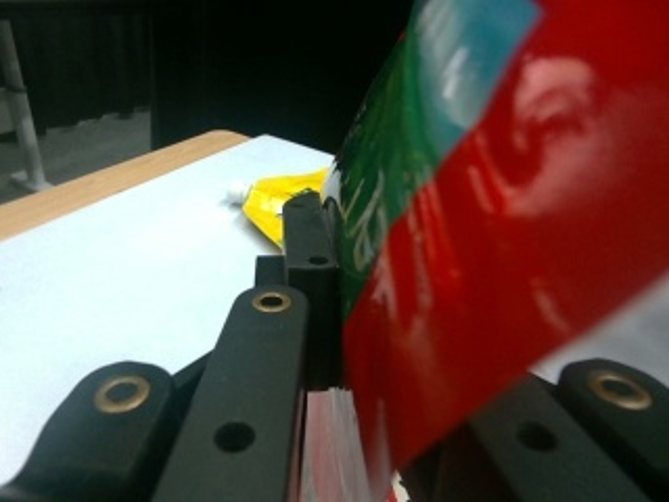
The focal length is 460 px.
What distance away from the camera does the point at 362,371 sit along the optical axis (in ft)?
0.26

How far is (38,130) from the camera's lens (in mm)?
2122

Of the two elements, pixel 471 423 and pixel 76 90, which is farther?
pixel 76 90

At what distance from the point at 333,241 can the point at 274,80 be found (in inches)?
46.49

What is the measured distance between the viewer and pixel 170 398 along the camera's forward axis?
58mm

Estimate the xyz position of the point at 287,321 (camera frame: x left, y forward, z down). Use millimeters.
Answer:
(8, 72, 11)

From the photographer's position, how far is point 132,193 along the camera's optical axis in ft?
1.49

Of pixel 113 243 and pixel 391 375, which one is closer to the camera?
pixel 391 375

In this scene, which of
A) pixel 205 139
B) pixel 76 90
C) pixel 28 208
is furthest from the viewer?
pixel 76 90

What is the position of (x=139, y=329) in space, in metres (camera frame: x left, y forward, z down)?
(0.133, 0.297, 0.053)

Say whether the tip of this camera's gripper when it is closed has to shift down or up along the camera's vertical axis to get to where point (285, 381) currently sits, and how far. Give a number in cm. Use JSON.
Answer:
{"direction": "down", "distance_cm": 2.2}

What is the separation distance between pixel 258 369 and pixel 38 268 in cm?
34.8

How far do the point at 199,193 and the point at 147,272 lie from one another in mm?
147

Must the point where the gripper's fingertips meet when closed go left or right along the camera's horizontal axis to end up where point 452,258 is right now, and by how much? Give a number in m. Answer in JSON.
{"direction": "right", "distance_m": 0.021}

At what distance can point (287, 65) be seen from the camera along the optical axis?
1.13m

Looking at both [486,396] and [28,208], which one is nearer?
[486,396]

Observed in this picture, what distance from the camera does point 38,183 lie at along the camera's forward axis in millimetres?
1687

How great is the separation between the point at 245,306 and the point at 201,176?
1.520 ft

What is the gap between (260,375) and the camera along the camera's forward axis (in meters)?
0.06

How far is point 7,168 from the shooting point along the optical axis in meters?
1.79

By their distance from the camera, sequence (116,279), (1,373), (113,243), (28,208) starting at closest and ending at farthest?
(1,373) < (116,279) < (113,243) < (28,208)

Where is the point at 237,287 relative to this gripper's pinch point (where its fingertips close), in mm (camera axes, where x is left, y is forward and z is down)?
(72, 242, 33)

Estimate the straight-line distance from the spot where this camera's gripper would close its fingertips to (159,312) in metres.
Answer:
0.24

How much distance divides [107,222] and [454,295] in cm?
40.7

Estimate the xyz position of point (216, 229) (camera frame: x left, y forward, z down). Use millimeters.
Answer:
(111, 418, -21)

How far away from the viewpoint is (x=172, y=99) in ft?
4.75
